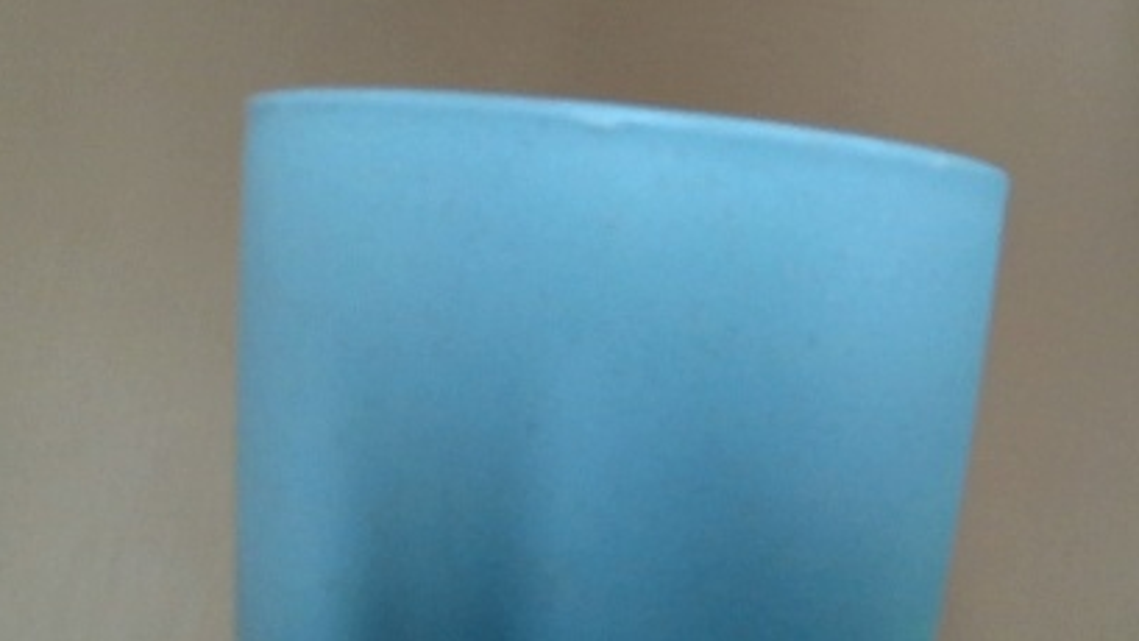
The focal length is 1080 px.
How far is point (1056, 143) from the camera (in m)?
0.544
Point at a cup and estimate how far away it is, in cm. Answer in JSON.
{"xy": [605, 528], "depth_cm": 8.5}
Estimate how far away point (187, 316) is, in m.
0.397
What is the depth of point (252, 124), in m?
0.095
